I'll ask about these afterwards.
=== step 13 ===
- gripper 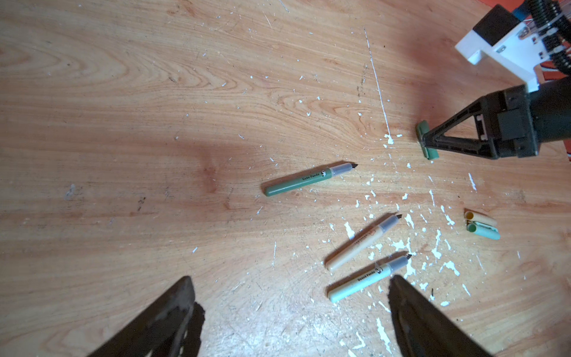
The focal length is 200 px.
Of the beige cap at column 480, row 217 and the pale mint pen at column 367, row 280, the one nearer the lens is the pale mint pen.
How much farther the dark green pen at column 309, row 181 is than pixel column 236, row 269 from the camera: 3.4 cm.
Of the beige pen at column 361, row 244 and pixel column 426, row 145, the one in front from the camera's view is the beige pen at column 361, row 244.
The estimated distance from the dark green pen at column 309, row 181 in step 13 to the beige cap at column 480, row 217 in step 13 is 28.8 cm.
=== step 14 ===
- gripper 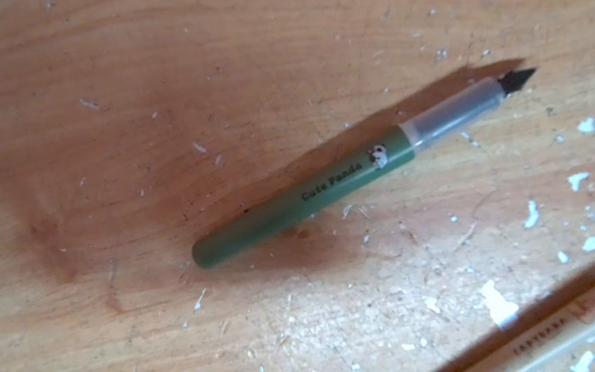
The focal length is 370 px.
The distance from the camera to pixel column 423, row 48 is 12.6 cm.
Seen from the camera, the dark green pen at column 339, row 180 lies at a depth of 12.2 cm.
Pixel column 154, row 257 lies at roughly 13.5 cm from the camera.
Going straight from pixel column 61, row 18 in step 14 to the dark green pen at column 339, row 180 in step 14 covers 10.5 cm.
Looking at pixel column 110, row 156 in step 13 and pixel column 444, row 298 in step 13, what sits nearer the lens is pixel column 110, row 156 in step 13.
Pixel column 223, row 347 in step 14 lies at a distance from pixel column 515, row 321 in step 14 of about 11.0 cm.
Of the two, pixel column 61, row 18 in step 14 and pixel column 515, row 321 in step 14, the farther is pixel column 515, row 321 in step 14.
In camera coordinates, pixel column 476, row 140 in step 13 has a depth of 24.5 cm.
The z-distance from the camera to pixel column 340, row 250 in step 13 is 23.0 cm.
